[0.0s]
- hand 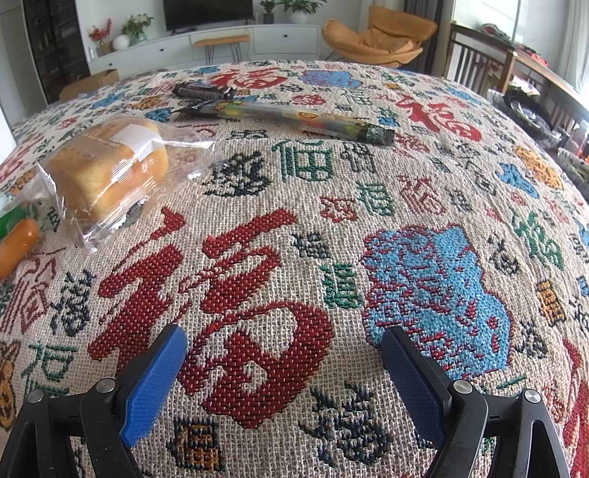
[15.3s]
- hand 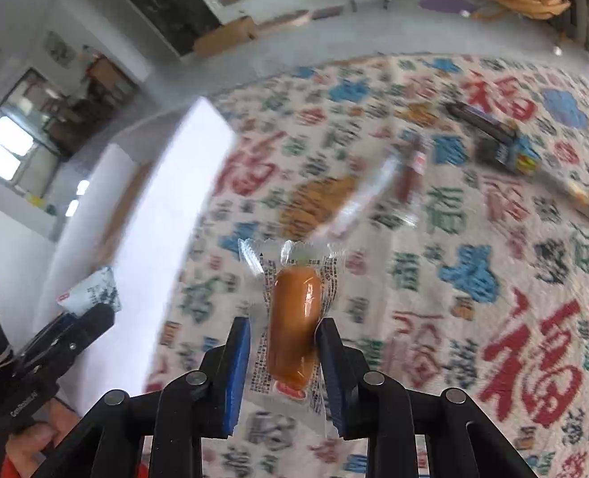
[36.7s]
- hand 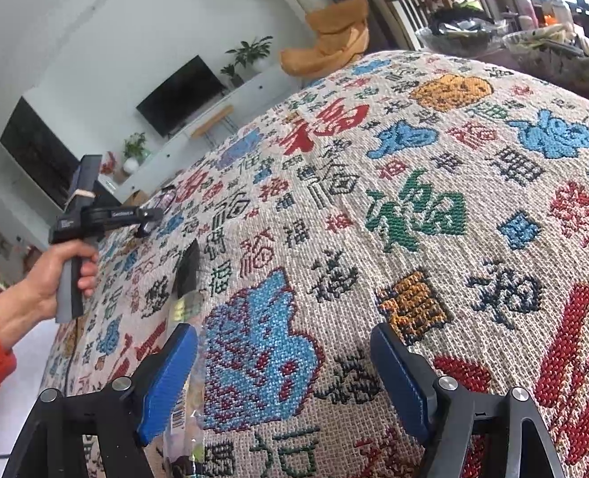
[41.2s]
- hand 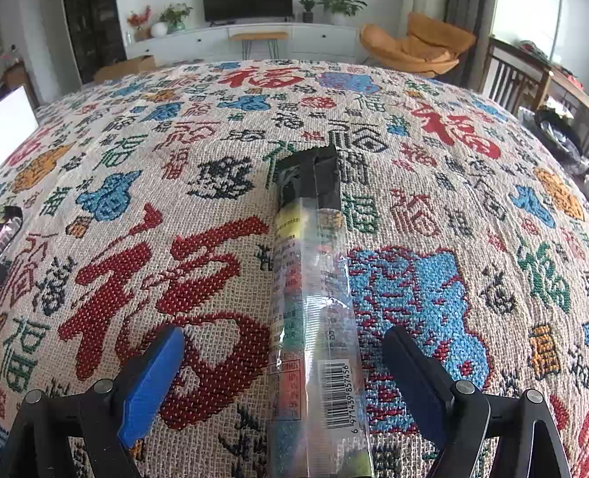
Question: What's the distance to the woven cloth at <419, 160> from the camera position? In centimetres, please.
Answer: 20.2

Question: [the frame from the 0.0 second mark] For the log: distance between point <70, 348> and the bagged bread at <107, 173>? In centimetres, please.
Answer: 9.4

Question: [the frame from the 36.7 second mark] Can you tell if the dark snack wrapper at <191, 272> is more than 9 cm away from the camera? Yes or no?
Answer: yes

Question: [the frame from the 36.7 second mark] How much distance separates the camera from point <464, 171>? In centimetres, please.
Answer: 14.2

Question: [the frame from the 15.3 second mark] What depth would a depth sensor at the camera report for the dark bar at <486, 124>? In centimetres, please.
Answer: 24.4

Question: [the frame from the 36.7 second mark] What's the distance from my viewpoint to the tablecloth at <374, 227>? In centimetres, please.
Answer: 15.4

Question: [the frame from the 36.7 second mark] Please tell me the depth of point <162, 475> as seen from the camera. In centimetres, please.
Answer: 10.1

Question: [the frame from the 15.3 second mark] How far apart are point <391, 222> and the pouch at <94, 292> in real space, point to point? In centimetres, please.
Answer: 26.7

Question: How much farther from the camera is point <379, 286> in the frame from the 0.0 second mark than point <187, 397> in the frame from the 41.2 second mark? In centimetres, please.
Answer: 3.8

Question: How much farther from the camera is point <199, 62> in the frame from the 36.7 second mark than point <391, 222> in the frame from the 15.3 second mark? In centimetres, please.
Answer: 192.5

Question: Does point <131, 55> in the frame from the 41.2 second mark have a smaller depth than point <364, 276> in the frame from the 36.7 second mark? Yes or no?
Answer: no

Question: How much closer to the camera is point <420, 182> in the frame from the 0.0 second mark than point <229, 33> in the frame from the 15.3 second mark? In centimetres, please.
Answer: 183.6

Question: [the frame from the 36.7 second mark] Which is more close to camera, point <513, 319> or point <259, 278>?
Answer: point <513, 319>

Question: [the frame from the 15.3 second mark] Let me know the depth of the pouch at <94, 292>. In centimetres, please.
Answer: 16.5

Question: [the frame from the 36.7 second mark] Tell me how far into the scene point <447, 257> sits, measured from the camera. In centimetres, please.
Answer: 11.7

